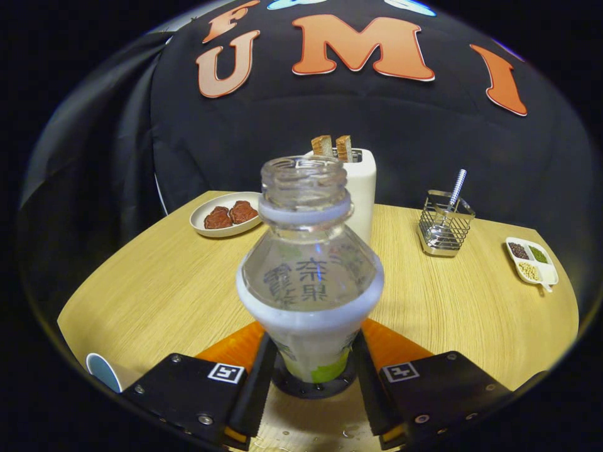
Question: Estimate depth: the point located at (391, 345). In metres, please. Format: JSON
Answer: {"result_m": 0.086}

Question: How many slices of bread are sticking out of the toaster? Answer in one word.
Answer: Two

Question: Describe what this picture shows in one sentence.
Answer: A gripper is at a clear, open-topped bottle in front of a light wooden table that holds a white toaster with bread, a dish of reddish-brown food, a wire basket and a small divided dish, with a black backdrop and big orange letters behind.

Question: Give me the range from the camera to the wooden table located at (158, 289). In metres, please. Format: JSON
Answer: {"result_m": 0.247}

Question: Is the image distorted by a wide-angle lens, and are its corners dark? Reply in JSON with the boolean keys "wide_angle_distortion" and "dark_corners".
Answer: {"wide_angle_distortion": true, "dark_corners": true}

